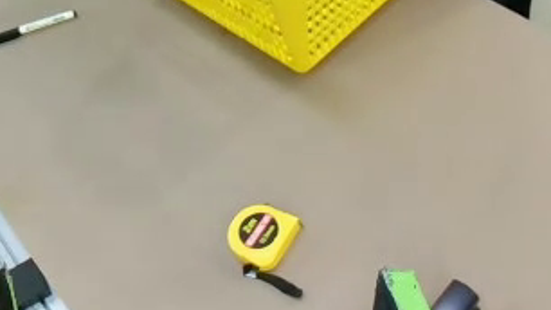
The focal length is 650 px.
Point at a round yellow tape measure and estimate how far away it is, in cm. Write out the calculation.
Pixel: (261, 233)
Opposite edges: (265, 206), (265, 282)
Size in the image = 282 - 206 = 76 px
True size ~ 7.3 cm
Distance = focal length * true size / size in the image = 650 * 7.3 / 76 = 62.4 cm
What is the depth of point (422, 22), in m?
0.74
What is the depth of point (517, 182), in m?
0.58
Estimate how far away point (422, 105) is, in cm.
66.7
